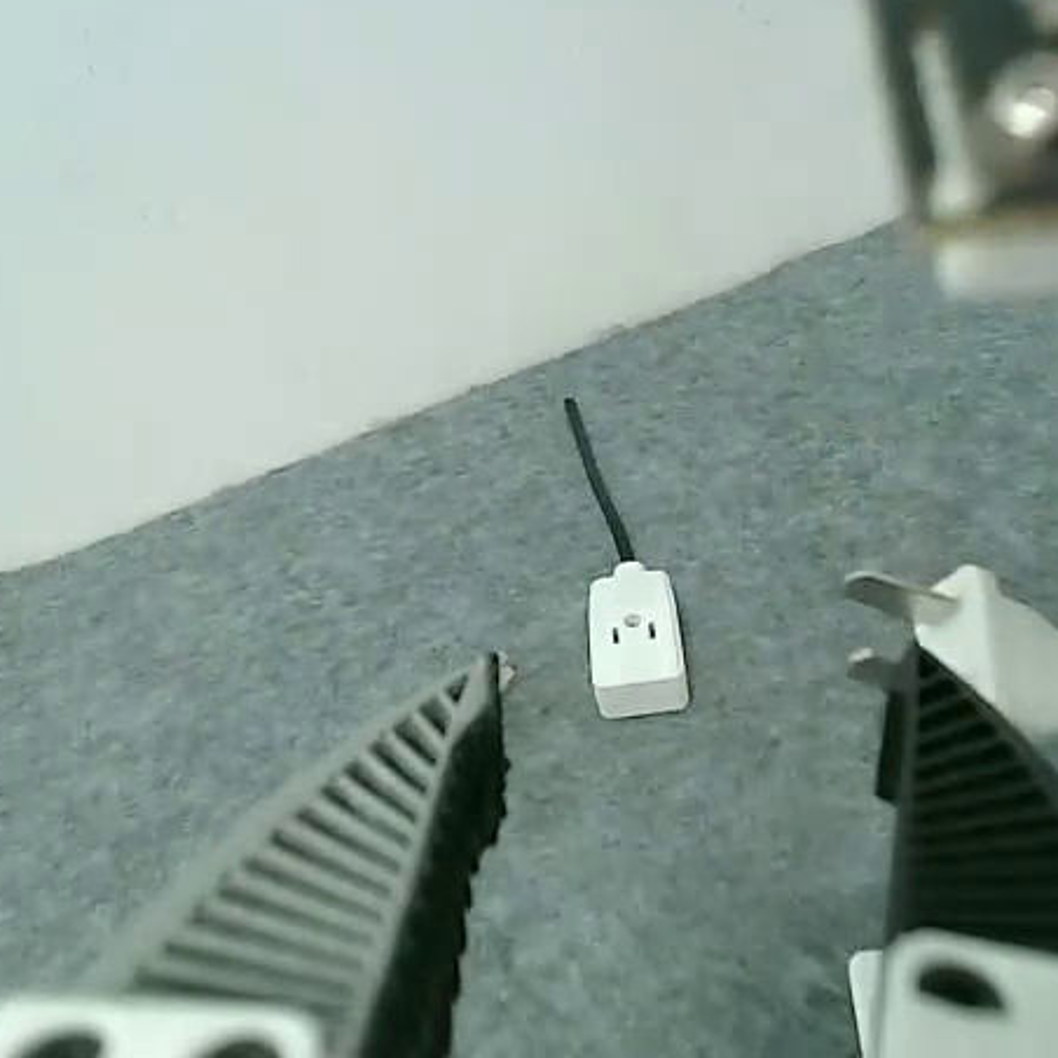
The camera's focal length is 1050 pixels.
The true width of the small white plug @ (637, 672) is 2.9 centimetres.
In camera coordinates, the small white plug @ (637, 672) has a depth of 33.3 centimetres.
